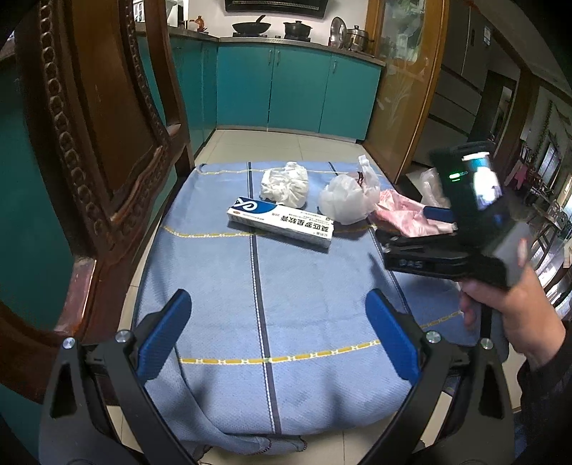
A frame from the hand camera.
Q: please estimate depth for pixel [209, 166]
Round it.
A: 16 inches
Q: please estimate depth for pixel [333, 82]
Round it.
A: 53 inches
Q: please estimate depth for pixel [363, 339]
Round it.
A: 7 inches
Q: please estimate depth for pixel [377, 297]
Round it.
A: 4 inches
Q: please estimate depth for pixel [292, 140]
Round it.
A: 62 inches
Q: please estimate depth for pixel [112, 152]
Round it.
A: 6 inches
Q: What's the z-distance of pixel [395, 297] from the camera? Round it.
A: 9 inches
